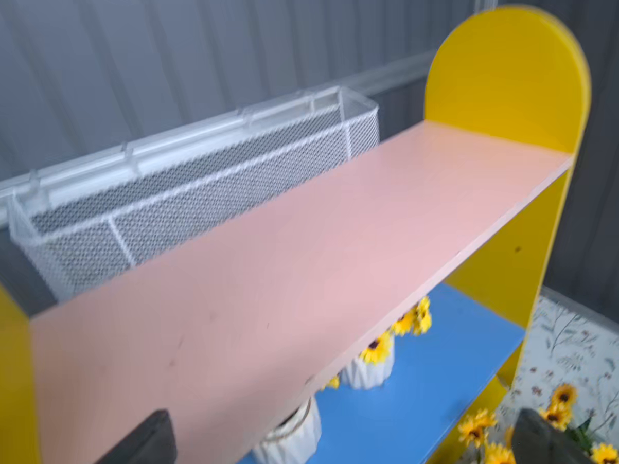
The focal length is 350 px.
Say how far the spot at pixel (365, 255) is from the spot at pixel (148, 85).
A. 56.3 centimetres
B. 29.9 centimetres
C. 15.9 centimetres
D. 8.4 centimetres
B
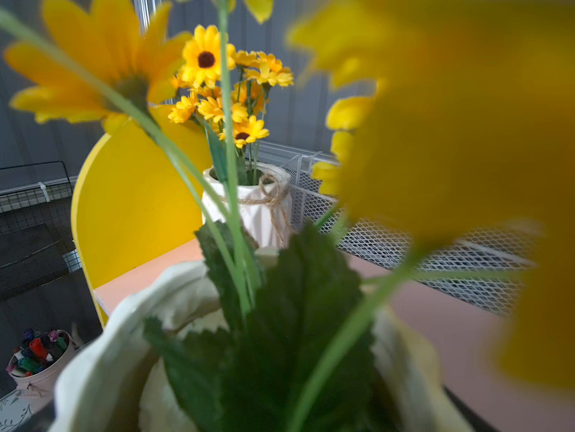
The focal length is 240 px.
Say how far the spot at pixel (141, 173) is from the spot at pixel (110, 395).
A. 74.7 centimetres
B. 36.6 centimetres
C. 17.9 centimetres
C
